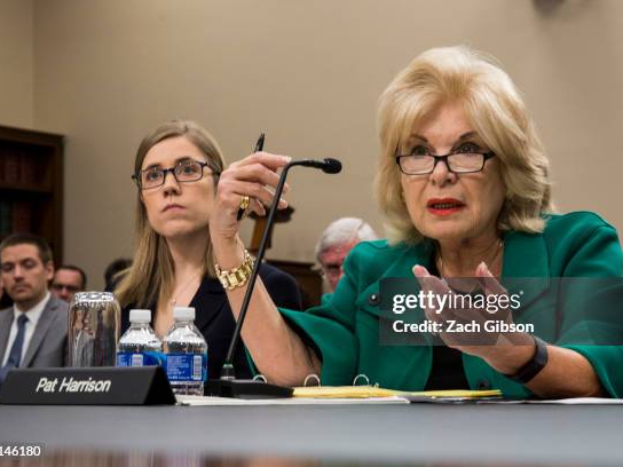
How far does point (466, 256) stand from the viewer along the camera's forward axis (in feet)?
7.44

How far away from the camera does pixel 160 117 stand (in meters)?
7.95

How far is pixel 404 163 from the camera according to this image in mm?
2239

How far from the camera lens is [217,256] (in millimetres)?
2081

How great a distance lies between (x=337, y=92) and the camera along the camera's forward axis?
6.74 meters

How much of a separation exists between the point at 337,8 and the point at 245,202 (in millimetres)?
4979

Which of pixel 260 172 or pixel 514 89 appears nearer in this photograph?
pixel 260 172

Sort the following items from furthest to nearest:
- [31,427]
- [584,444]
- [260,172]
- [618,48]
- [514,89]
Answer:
[618,48] > [514,89] > [260,172] > [31,427] > [584,444]

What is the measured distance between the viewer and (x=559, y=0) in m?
5.57

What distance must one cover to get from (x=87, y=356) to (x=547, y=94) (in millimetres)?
3916

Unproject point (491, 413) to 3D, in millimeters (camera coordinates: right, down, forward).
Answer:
(218, 218, 1254)

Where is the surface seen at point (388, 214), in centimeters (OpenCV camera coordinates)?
(18, -4, 243)

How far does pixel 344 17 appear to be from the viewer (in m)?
6.73

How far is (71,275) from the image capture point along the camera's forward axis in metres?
7.01

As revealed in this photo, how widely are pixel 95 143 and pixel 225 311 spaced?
582 cm

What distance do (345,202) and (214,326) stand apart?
12.4 feet

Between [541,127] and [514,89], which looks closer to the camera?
[514,89]

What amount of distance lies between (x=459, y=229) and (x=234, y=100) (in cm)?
539

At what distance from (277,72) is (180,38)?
3.58 feet

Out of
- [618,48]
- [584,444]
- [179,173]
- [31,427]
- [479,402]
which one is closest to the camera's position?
[584,444]

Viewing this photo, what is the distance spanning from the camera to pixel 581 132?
216 inches

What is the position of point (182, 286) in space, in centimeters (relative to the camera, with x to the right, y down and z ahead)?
(-38, 16, 309)

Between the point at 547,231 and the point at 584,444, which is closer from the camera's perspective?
the point at 584,444
